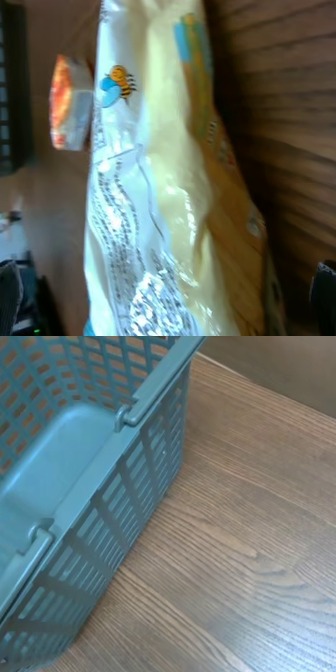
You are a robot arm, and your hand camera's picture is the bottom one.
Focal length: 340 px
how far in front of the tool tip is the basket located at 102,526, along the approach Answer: Approximately 7 inches.
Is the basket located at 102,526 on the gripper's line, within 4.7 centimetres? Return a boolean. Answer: false
